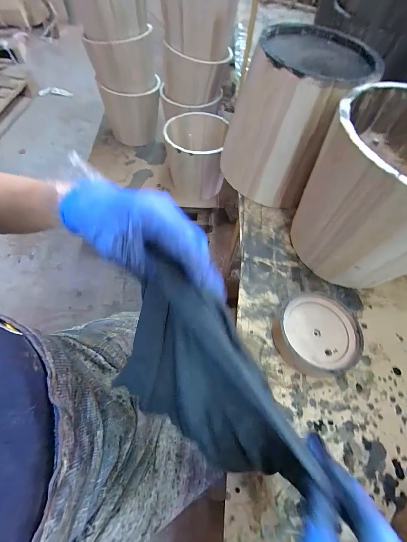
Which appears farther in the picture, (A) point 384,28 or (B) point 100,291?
(B) point 100,291

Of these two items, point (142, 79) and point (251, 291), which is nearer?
point (251, 291)

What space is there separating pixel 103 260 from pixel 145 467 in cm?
95.7

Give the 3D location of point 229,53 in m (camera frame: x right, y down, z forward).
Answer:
(0.082, -0.694, 0.796)

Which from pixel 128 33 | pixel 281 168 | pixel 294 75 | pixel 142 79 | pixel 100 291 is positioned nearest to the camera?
pixel 294 75

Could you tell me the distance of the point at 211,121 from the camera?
819mm

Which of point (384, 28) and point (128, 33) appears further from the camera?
point (128, 33)

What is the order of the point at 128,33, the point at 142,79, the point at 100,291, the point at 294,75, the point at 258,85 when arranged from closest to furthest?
1. the point at 294,75
2. the point at 258,85
3. the point at 128,33
4. the point at 142,79
5. the point at 100,291

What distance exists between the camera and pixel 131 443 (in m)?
0.395

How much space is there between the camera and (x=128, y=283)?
116.8 cm

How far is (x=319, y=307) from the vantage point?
1.145 ft

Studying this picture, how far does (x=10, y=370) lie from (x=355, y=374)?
0.376 meters

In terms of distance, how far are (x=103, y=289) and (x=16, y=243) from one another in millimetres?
477

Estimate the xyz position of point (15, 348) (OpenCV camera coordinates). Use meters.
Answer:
(-0.144, 0.059, 0.190)

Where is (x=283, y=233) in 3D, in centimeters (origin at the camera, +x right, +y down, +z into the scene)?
(14.1, -6.7, 43.9)

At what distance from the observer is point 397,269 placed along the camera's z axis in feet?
1.067

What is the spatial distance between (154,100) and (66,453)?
3.132 ft

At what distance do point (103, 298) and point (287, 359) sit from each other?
96.7 cm

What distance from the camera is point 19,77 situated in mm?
1682

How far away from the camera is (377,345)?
35.3cm

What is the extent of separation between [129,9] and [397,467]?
3.606 ft

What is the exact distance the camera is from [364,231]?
287mm

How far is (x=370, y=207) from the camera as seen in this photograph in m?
0.267
